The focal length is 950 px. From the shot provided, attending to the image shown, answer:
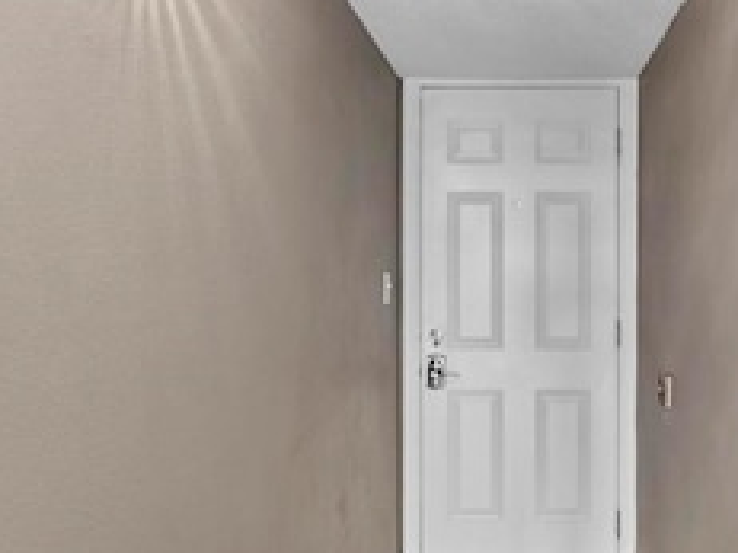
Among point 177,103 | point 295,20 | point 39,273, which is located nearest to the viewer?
point 39,273

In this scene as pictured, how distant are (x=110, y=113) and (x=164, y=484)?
0.55m

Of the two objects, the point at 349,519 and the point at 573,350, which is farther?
the point at 573,350

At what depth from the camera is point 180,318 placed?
1537mm

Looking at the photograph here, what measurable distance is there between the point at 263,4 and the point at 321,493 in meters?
1.26

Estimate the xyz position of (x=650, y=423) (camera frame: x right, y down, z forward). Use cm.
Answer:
(105, 54, 338)

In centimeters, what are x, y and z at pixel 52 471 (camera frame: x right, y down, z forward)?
(-35, 22, 115)

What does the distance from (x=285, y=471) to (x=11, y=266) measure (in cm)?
123

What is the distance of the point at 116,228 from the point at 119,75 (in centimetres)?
20

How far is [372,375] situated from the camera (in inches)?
128

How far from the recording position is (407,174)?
152 inches

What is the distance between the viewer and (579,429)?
380cm

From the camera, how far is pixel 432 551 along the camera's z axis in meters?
3.90

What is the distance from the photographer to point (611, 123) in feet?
12.2

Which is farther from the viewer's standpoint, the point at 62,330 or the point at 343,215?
the point at 343,215

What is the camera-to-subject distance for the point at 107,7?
1.26 meters

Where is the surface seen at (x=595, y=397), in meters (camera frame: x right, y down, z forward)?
(0.94, 0.50, 3.78)

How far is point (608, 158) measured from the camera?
146 inches

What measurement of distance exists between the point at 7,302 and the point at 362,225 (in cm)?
214

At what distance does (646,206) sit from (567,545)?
4.69ft

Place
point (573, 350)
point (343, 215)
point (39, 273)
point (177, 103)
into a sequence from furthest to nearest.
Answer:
point (573, 350)
point (343, 215)
point (177, 103)
point (39, 273)

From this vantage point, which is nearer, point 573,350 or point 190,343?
point 190,343

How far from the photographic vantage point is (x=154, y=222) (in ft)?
4.70
